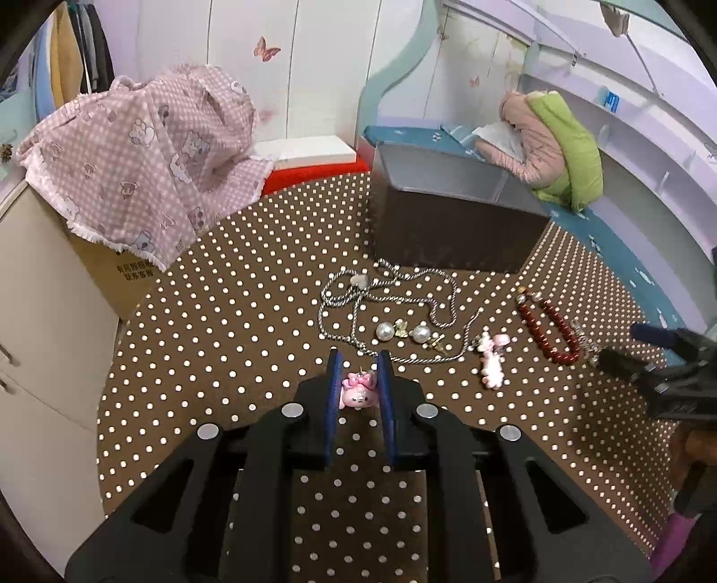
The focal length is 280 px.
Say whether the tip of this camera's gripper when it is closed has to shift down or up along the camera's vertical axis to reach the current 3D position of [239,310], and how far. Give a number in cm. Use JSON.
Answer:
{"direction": "up", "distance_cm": 2.0}

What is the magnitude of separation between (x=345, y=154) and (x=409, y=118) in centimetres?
56.9

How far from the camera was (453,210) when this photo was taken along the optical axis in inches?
7.04

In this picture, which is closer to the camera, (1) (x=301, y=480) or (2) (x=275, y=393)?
(1) (x=301, y=480)

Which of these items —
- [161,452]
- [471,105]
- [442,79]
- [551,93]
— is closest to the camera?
[161,452]

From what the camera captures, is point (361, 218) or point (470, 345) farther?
point (361, 218)

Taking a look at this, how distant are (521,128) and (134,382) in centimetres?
155.0

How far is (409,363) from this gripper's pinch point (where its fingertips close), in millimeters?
46

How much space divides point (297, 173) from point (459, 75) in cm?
117.3

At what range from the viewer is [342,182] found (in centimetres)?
29.9

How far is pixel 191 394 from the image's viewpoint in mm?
129

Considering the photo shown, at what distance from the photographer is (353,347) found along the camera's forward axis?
6.54 inches

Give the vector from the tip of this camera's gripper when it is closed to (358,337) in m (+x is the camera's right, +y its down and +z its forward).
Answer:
(0.000, -0.004, 0.040)

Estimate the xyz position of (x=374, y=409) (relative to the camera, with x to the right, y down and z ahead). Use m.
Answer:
(0.009, 0.066, 0.141)

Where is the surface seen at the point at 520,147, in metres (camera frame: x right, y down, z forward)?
(0.800, -0.700, 1.063)

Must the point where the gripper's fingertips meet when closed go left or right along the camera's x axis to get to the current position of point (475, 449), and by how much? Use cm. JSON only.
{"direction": "right", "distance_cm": 3.3}

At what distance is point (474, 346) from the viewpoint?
173 millimetres

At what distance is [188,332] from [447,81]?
176.1 centimetres

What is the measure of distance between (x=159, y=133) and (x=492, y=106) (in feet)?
6.247

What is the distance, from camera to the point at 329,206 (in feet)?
0.867

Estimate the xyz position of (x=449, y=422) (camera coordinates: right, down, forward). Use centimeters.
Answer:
(2.6, 3.9, 7.0)

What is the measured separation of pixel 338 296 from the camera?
19.1cm

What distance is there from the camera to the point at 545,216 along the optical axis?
0.181 metres

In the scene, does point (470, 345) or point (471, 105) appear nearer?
point (470, 345)

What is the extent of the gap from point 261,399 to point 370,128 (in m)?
1.475

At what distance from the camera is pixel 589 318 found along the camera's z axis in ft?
0.671

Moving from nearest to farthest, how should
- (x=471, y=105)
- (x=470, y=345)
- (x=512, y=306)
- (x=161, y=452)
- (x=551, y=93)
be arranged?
(x=161, y=452) → (x=470, y=345) → (x=512, y=306) → (x=551, y=93) → (x=471, y=105)
